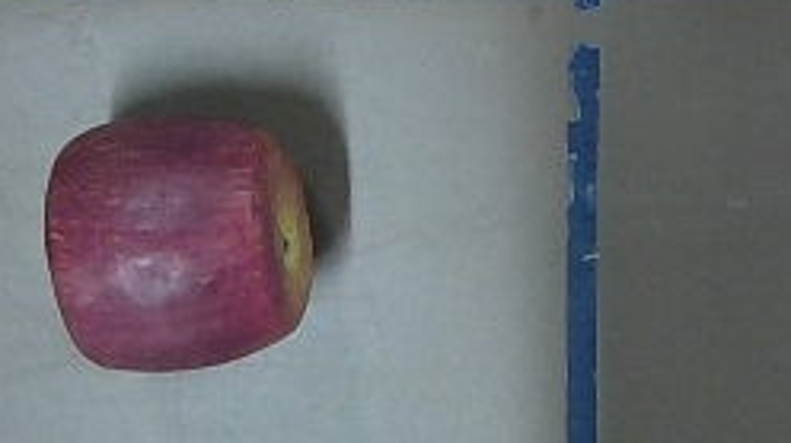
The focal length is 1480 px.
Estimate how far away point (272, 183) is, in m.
0.423
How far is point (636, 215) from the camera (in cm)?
47.5
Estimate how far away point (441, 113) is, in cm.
47.0
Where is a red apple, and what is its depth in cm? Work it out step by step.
Pixel: (180, 243)
Endpoints: (46, 245), (314, 245)
Size in pixels = 314 - 46 = 268 px
Actual size ≈ 7.6 cm
Depth = focal length × actual size / size in pixels = 1480 × 7.6 / 268 = 42.0 cm
